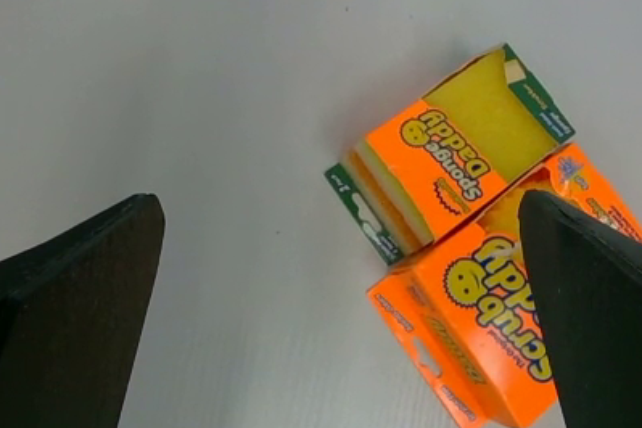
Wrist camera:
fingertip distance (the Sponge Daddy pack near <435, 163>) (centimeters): 20.6
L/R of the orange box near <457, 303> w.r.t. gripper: right
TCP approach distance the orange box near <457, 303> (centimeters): 6.5
